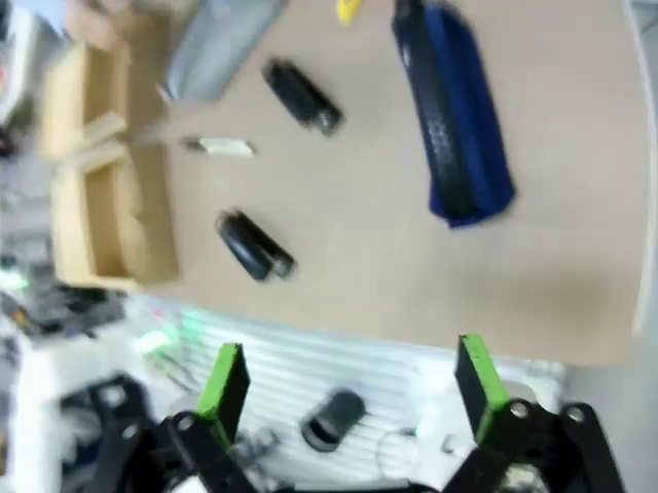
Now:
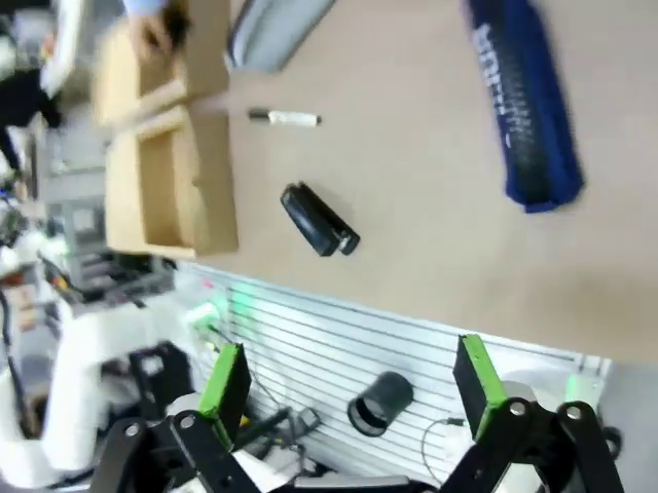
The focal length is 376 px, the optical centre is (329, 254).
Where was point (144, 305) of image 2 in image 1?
[97, 336]
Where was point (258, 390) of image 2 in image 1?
hidden
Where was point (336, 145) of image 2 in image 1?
[268, 172]
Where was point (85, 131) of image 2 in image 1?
[36, 160]
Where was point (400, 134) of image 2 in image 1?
[328, 158]
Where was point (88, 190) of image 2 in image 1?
[40, 222]
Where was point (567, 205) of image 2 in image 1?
[496, 216]
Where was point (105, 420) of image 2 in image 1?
[73, 452]
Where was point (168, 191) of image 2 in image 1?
[113, 222]
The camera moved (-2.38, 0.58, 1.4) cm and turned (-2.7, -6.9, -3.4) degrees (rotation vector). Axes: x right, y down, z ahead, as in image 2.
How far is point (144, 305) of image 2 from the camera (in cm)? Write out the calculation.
In image 1: (97, 336)
Lens distortion: too large to triangulate
Depth by eye ≈ 83.0 cm
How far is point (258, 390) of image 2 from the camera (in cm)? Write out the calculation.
In image 1: hidden, so can't triangulate
Depth by eye ≈ 91.4 cm
